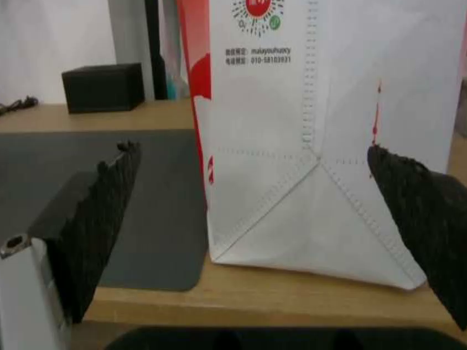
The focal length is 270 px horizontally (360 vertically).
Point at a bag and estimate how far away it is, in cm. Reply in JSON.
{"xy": [323, 56], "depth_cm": 20.9}
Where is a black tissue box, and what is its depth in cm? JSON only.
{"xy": [99, 88], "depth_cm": 78.8}
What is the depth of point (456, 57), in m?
0.193
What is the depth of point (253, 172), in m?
0.244
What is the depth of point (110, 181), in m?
0.094
